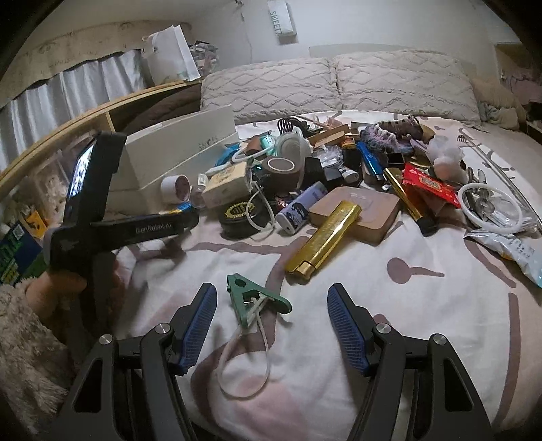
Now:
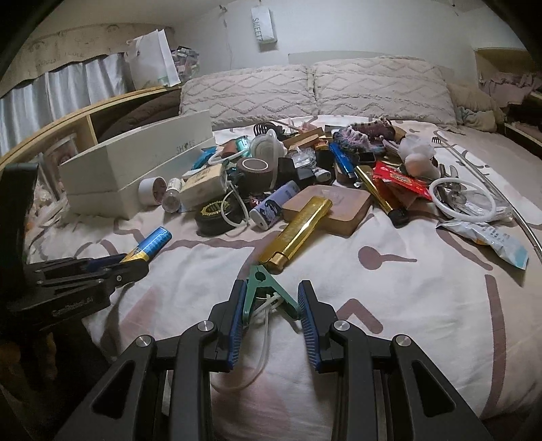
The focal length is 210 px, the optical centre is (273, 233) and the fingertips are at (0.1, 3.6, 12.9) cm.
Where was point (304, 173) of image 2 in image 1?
[331, 173]
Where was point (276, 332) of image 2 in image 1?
[300, 345]
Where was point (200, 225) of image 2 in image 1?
[224, 226]
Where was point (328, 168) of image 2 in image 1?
[355, 168]
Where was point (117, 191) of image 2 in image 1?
[139, 189]
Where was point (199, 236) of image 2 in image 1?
[223, 239]
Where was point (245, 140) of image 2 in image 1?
[270, 137]
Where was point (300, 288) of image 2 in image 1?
[333, 292]
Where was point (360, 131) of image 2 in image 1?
[388, 130]
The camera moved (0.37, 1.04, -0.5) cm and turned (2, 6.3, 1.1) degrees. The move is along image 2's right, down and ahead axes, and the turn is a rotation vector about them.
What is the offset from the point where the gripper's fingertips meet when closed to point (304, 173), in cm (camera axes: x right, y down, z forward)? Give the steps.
Same point in image 1: (331, 173)
Lens distortion: small
With the camera's turn undone = (331, 173) rotated by (-2, -6.3, -1.1) degrees = (305, 181)
Parallax in y = 181 − 173 = 8 px, too small to triangulate
Depth by eye ≈ 24.3 cm
Right of the camera ≈ 3.7 cm
Down from the camera ≈ -7.2 cm
Offset = (right, down, depth) − fingertips = (3.7, -7.2, 24.3) − (0.1, 3.6, 12.9) = (3.6, -10.8, 11.4) cm
Between the fingers? no
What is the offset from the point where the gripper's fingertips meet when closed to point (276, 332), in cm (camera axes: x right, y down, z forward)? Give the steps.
Same point in image 1: (300, 345)
Lens distortion: too large to triangulate
Depth by eye ≈ 10.5 cm
Right of the camera ≈ 0.2 cm
Down from the camera ≈ 5.4 cm
Offset = (right, down, depth) − fingertips = (0.2, 5.4, 10.5) − (0.1, 3.6, 12.9) = (0.1, 1.8, -2.4) cm
Between the fingers? maybe
